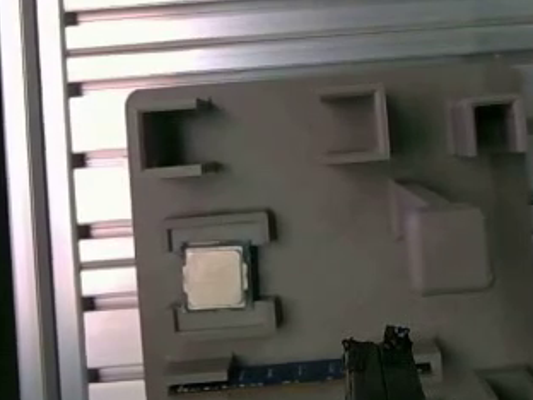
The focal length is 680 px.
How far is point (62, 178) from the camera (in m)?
0.377
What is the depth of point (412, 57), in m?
0.384
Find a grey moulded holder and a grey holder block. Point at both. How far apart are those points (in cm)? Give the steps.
Grey moulded holder: pixel (357, 117), depth: about 37.2 cm
Grey holder block: pixel (445, 233), depth: about 23.5 cm
Difference in the image plane: about 4.6 cm
Depth difference = 37.2 - 23.5 = 13.7 cm
Straight-line distance = sqrt(difference in the image plane^2 + depth difference^2) = sqrt(4.6^2 + 13.7^2) = 14.5 cm
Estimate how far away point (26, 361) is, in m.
0.373
